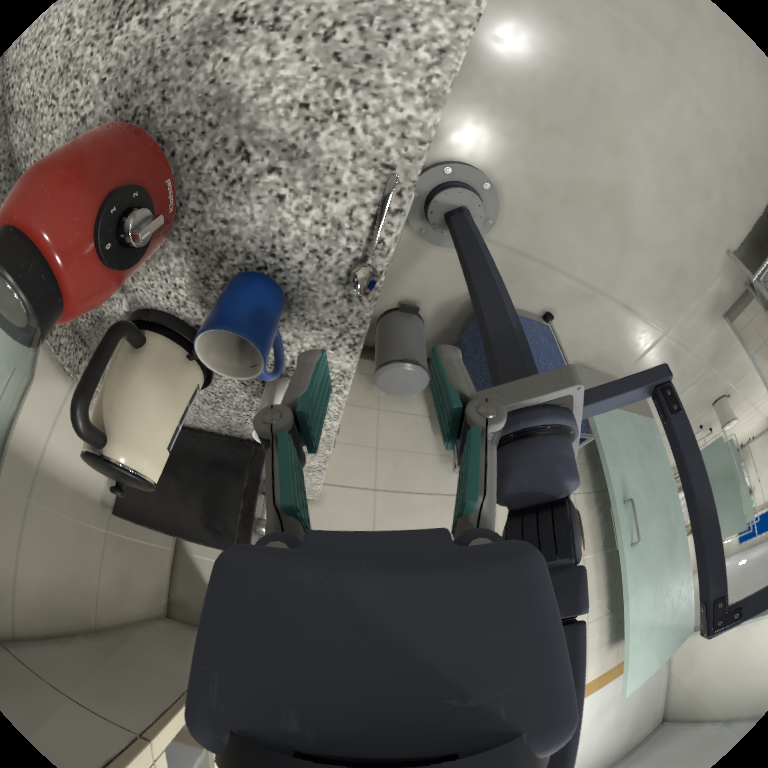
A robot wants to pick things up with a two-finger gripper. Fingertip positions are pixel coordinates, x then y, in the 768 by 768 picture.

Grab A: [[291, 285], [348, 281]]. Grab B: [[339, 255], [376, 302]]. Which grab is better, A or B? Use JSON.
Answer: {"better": "B", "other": "finger_hits_object"}

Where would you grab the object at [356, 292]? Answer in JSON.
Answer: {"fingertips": [[340, 278], [388, 277]]}

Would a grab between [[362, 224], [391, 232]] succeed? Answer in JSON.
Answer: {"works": true}

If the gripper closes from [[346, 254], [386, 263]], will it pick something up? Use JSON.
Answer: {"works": false, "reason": "blocked"}

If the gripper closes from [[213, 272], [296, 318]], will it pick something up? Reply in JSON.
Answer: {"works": false, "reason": "misses"}

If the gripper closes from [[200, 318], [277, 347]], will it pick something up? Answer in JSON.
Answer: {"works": true}

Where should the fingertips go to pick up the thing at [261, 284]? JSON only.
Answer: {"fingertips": [[200, 317], [275, 351]]}

